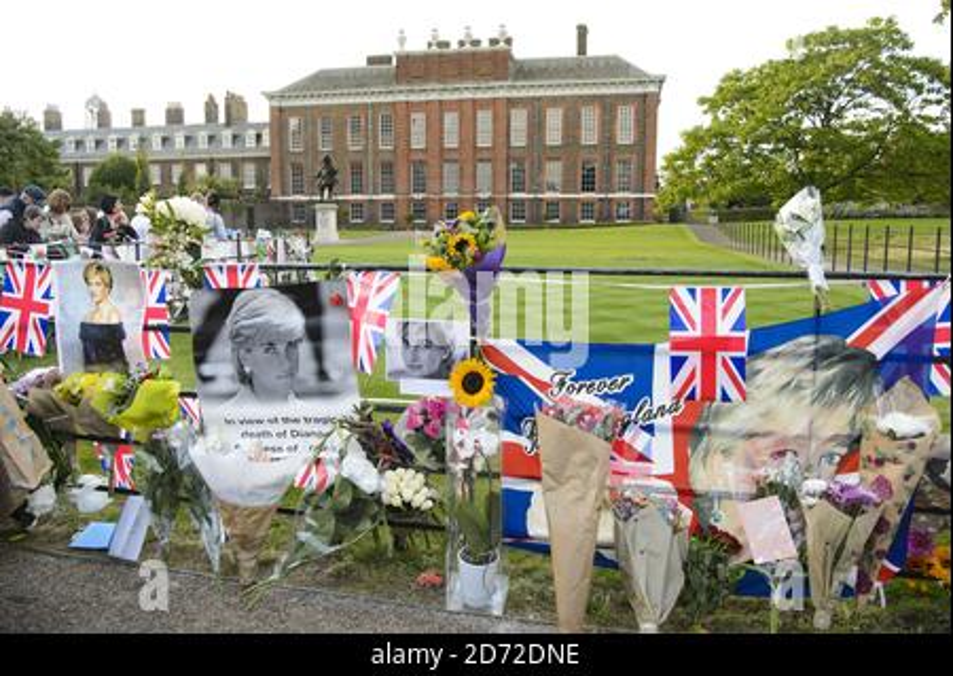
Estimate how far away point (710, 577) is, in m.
3.25
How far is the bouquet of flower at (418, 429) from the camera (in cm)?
381.1
